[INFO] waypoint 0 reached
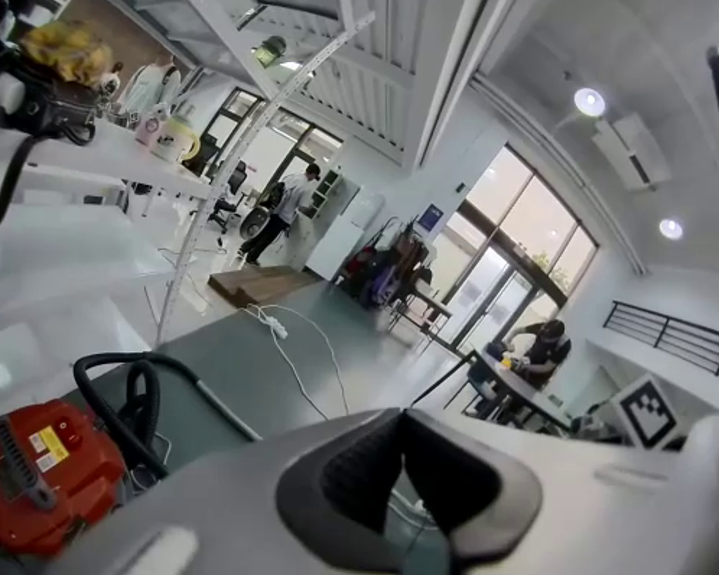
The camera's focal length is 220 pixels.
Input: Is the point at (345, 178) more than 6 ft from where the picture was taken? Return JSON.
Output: {"answer": true}
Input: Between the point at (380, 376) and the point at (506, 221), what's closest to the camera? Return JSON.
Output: {"answer": "point at (380, 376)"}
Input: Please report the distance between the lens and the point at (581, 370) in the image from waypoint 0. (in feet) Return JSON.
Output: {"answer_ft": 12.9}
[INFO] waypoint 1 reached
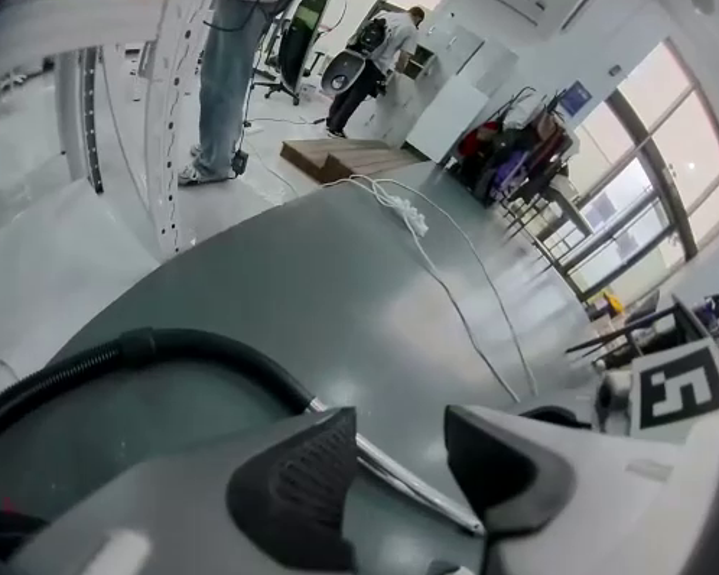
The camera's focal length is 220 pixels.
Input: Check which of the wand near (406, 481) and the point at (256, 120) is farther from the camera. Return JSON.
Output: {"answer": "point at (256, 120)"}
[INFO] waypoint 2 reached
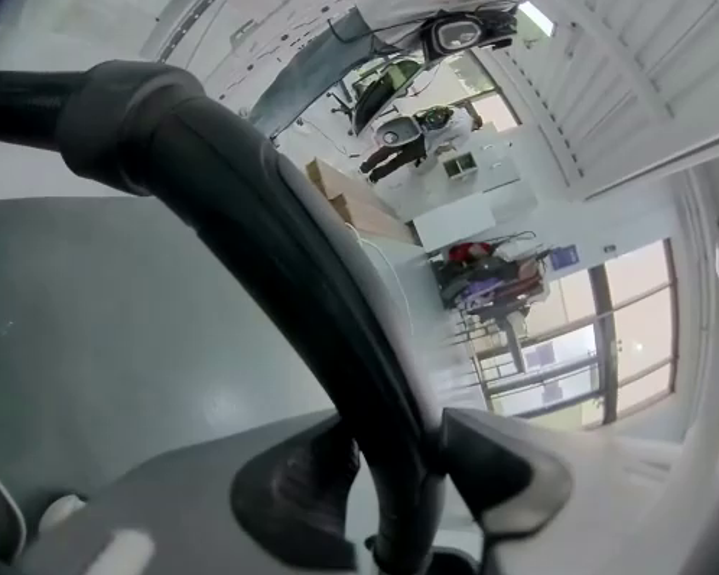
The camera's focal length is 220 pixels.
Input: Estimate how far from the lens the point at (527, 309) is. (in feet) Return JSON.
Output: {"answer_ft": 9.1}
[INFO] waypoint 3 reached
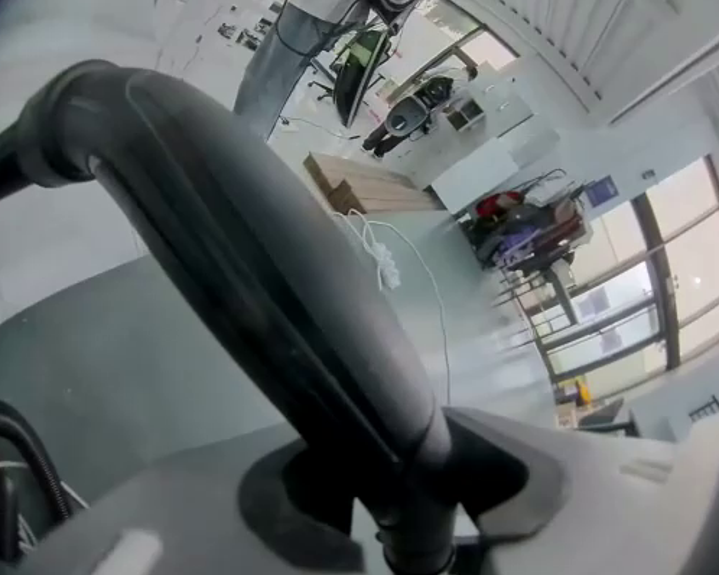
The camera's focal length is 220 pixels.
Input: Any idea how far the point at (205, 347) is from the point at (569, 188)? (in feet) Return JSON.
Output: {"answer_ft": 10.8}
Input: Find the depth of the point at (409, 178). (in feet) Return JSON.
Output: {"answer_ft": 9.4}
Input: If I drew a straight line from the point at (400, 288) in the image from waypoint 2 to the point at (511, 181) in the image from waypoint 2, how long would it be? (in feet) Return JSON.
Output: {"answer_ft": 8.6}
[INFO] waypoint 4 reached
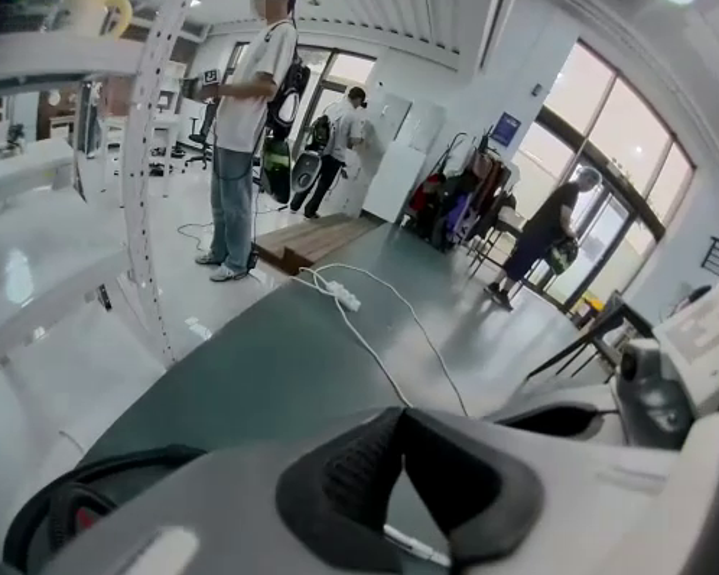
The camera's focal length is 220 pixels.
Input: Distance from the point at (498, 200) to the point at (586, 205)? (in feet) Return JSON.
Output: {"answer_ft": 6.9}
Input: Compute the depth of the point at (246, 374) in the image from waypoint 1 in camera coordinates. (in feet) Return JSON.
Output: {"answer_ft": 1.0}
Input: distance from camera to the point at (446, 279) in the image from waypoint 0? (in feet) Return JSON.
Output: {"answer_ft": 14.8}
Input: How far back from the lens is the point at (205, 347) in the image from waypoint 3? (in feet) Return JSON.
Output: {"answer_ft": 1.3}
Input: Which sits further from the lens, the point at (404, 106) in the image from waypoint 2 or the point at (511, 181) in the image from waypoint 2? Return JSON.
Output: {"answer": "point at (404, 106) in the image from waypoint 2"}
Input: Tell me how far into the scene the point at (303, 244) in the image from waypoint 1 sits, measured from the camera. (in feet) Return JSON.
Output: {"answer_ft": 1.7}
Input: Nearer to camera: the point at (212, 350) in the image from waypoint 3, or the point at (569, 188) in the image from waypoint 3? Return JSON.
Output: {"answer": "point at (212, 350) in the image from waypoint 3"}
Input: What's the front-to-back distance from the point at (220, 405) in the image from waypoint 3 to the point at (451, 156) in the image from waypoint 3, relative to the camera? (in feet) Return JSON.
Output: {"answer_ft": 7.0}
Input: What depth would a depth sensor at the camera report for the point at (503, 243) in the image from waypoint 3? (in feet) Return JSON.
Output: {"answer_ft": 7.8}
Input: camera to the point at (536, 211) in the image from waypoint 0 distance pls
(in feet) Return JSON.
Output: {"answer_ft": 13.4}
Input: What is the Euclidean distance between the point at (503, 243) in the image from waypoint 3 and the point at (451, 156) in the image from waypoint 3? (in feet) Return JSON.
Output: {"answer_ft": 4.4}
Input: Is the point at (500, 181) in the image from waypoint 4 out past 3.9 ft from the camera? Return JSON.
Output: {"answer": true}
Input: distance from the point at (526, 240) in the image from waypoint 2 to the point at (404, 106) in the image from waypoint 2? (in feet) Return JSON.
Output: {"answer_ft": 10.8}
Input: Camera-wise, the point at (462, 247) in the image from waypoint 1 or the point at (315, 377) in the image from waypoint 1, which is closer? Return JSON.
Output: {"answer": "point at (315, 377) in the image from waypoint 1"}
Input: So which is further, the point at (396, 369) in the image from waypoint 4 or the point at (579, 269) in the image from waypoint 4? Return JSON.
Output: {"answer": "point at (579, 269) in the image from waypoint 4"}
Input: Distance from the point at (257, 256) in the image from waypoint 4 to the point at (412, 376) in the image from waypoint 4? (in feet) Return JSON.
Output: {"answer_ft": 4.2}
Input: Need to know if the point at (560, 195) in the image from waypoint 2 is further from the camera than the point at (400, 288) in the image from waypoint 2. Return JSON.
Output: {"answer": true}
